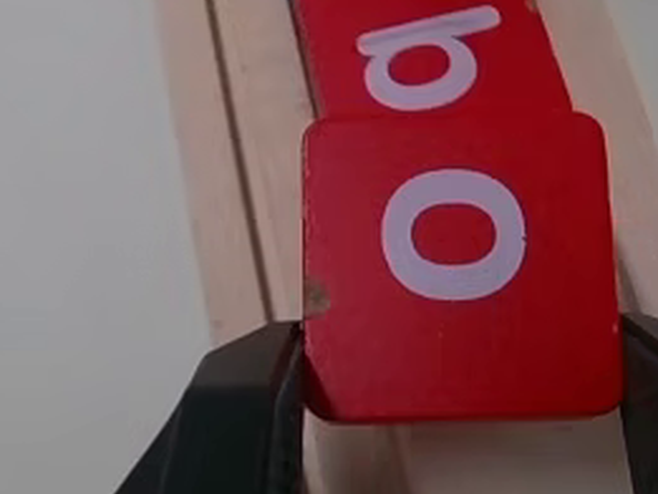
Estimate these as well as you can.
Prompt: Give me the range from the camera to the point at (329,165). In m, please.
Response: 0.10m.

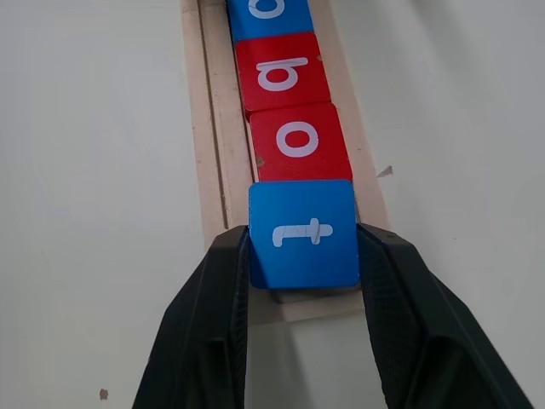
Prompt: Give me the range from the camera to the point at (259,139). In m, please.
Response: 0.11m.

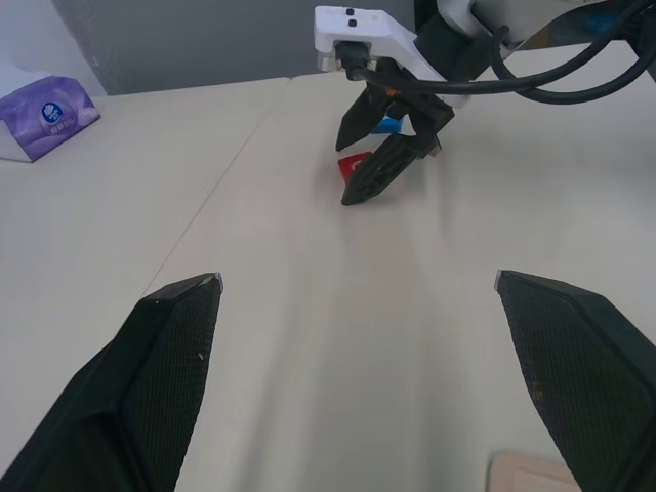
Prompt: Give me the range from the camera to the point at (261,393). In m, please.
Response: 0.23m.

